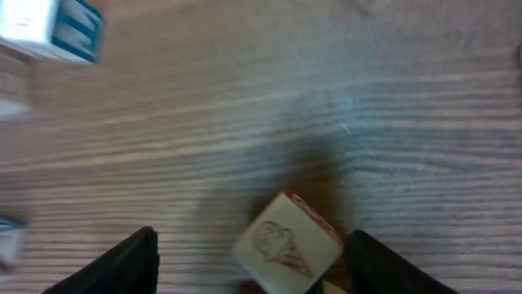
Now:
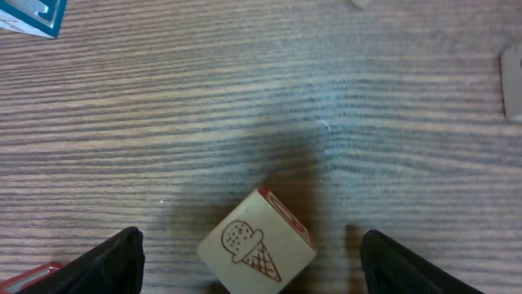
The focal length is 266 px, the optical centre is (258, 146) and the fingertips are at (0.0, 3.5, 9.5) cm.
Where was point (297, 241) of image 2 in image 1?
[325, 238]
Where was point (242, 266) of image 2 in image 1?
[274, 264]
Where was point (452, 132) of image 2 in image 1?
[471, 129]
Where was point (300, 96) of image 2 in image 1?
[319, 102]
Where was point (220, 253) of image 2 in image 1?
[253, 253]
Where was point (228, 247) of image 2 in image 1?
[260, 246]
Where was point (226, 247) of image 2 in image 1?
[258, 246]
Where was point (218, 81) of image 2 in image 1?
[239, 92]
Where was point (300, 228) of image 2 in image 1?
[327, 226]
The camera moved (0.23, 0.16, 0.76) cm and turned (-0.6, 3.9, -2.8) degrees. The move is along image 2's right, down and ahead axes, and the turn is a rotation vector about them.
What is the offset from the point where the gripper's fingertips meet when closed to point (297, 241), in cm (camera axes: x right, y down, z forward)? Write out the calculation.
Match in image 1: (325, 238)
Lens distortion: small
Without the rotation = (325, 238) rotated by (0.6, -3.9, 2.8) degrees = (301, 236)
Disparity in y = 236 − 241 = -5 px, too small to triangulate
Depth ≈ 8.5 cm
Right of the camera = (x − centre x) × depth / focal length = (297 − 258) × 8.5 / 266 = 1.2 cm
Down from the camera = (y − centre y) × depth / focal length = (241 − 146) × 8.5 / 266 = 3.0 cm
Offset = (right, down, depth) − fingertips = (1.2, 3.0, 8.5) − (0.0, 3.5, 9.5) = (1.2, -0.5, -1.0) cm
Between the fingers? yes
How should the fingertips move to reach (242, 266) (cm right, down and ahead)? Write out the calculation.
Match in image 1: (274, 264)
Lens distortion: small
Without the rotation = (274, 264) rotated by (0.6, -3.9, 2.8) degrees = (250, 261)
Disparity in x = 250 − 242 = 8 px, too small to triangulate
Depth ≈ 8.6 cm
Right of the camera = (x − centre x) × depth / focal length = (242 − 258) × 8.6 / 266 = -0.5 cm
Down from the camera = (y − centre y) × depth / focal length = (266 − 146) × 8.6 / 266 = 3.9 cm
Offset = (right, down, depth) − fingertips = (-0.5, 3.9, 8.6) − (0.0, 3.5, 9.5) = (-0.5, 0.4, -0.9) cm
Between the fingers? yes
